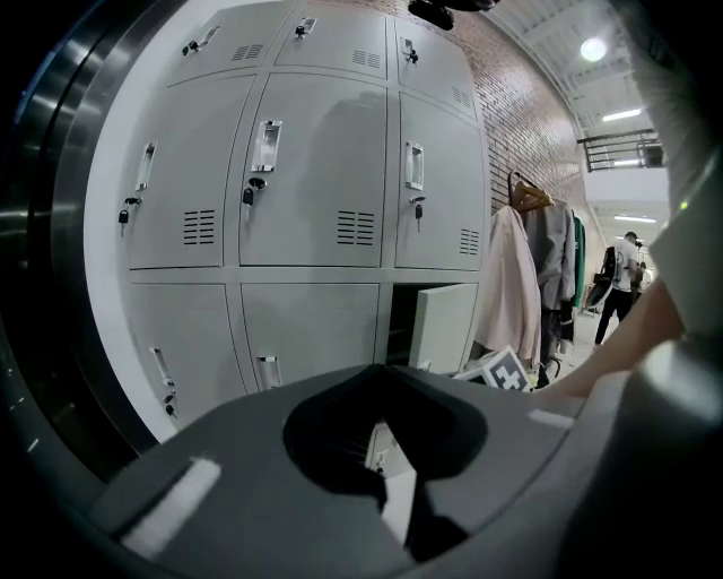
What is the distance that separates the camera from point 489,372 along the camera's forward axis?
5.96 inches

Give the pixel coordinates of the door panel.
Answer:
(445, 323)
